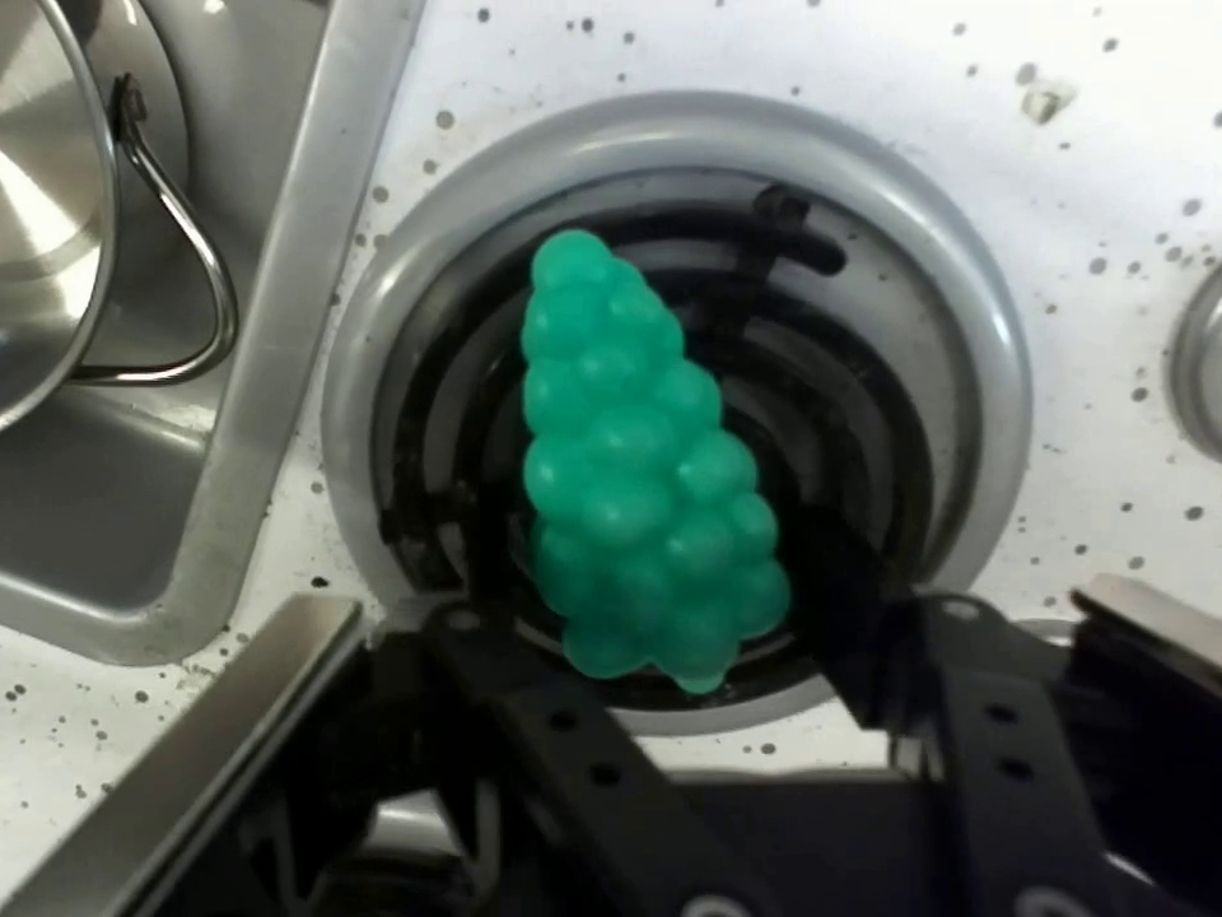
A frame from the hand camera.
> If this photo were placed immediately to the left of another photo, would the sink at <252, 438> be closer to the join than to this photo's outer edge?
no
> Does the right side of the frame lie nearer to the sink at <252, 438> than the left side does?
no
